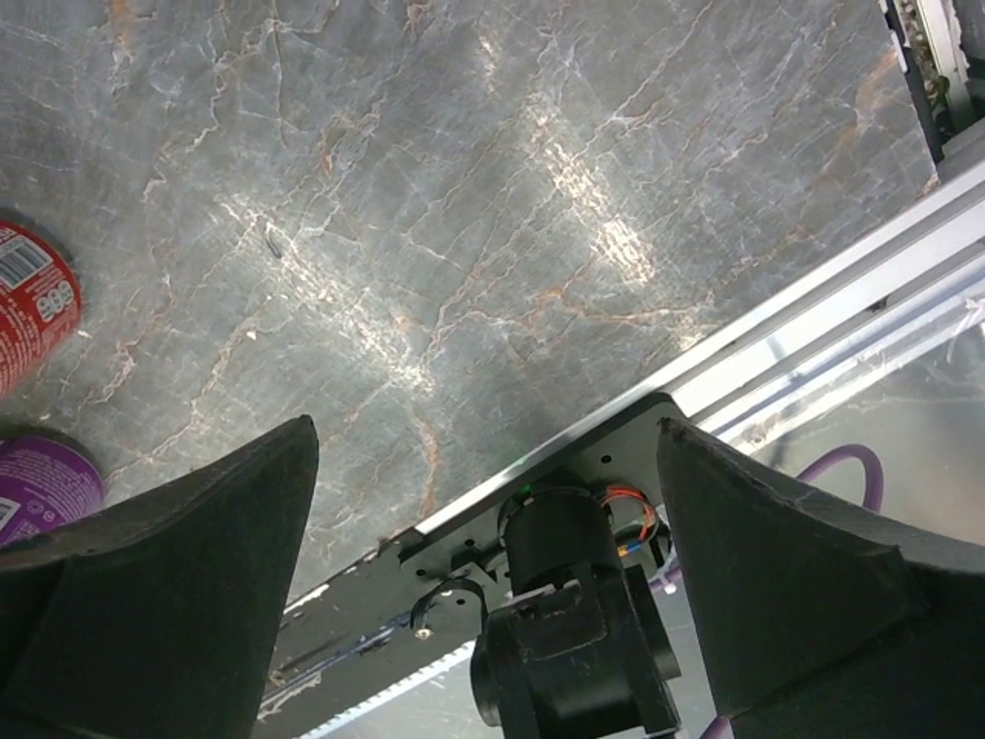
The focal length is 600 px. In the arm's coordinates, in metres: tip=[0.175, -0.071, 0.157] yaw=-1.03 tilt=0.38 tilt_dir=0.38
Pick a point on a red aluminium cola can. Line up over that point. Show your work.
Red aluminium cola can: pixel (39, 285)
Going straight down, the gripper lands at: (465, 247)
Gap right in the picture ≈ -0.175 m
Gap up in the picture ≈ -0.002 m
Picture right, in the arm's axes = (cos(yaw), sin(yaw)) = (cos(-1.03), sin(-1.03)) = (0.515, -0.857)
Picture up, in the arm's axes = (-sin(yaw), cos(yaw)) = (0.857, 0.515)
Move = gap right × picture right + gap up × picture up = -0.175 × (0.515, -0.857) + (-0.002) × (0.857, 0.515) = (-0.092, 0.149) m
Goal = tip + move = (0.175, -0.071) + (-0.092, 0.149) = (0.083, 0.078) m
Length of the move = √((-0.092)² + 0.149²) = 0.175 m
Lined up before the move (within 0.02 m)? 0.175 ≥ 0.02, so no
